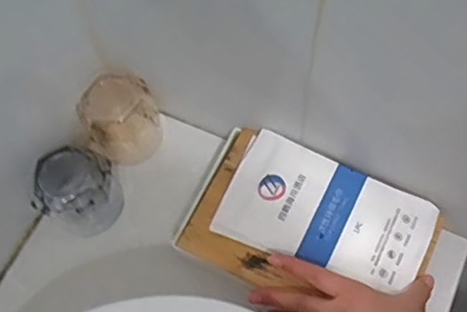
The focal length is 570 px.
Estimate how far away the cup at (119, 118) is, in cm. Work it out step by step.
Opposite edges: (120, 73), (120, 165)
Real size ≈ 10.1 cm
Size in pixels = 165 - 73 = 92 px
Depth = focal length * real size / size in pixels = 570 * 10.1 / 92 = 62.6 cm
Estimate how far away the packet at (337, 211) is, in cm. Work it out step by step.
Opposite edges: (233, 175), (423, 261)
Real size ≈ 20.8 cm
Size in pixels = sqrt((423 - 233)^2 + (261 - 175)^2) = 209 px
Depth = focal length * real size / size in pixels = 570 * 20.8 / 209 = 56.7 cm
